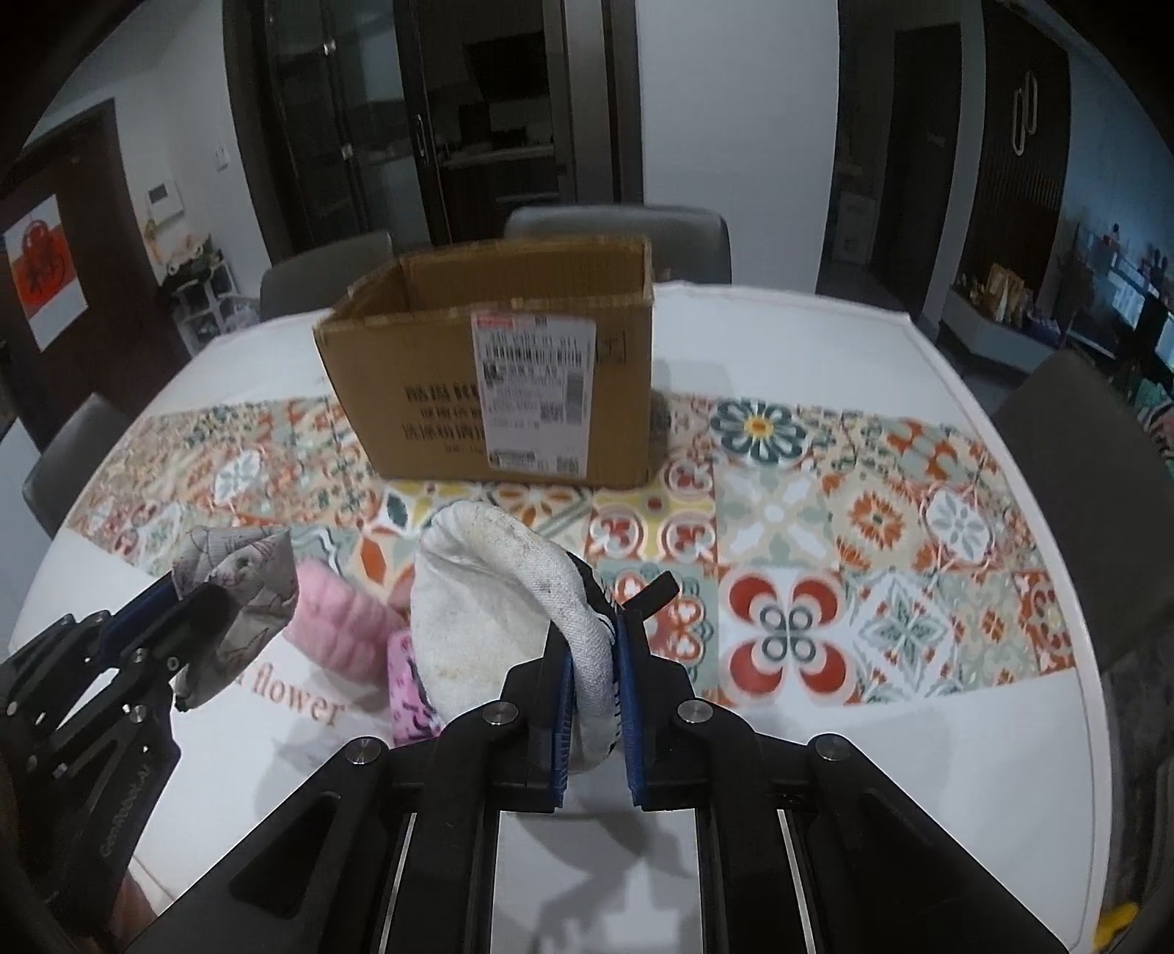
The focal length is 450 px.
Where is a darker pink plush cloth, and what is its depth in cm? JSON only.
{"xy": [356, 637], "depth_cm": 21.8}
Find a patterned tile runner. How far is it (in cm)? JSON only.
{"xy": [850, 558], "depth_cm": 28.6}
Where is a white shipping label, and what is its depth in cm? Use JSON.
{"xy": [536, 362], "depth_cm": 25.9}
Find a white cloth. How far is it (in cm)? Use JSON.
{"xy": [491, 588], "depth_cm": 13.4}
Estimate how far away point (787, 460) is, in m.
0.353
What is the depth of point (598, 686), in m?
0.098
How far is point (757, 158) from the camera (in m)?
0.976
